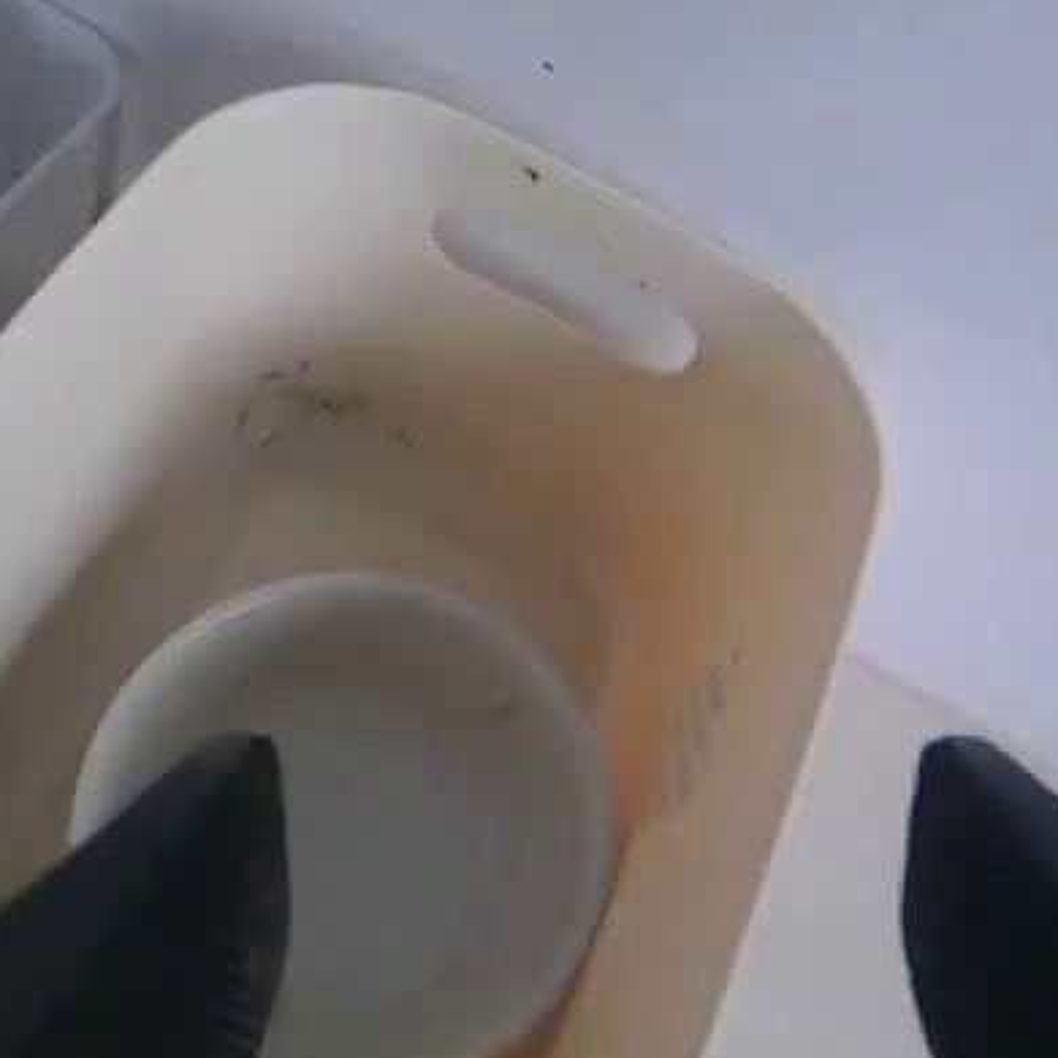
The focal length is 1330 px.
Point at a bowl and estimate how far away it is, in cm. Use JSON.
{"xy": [381, 782], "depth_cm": 37.1}
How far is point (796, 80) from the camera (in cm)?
28.1
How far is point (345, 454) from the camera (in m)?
0.424
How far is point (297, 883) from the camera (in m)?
0.355
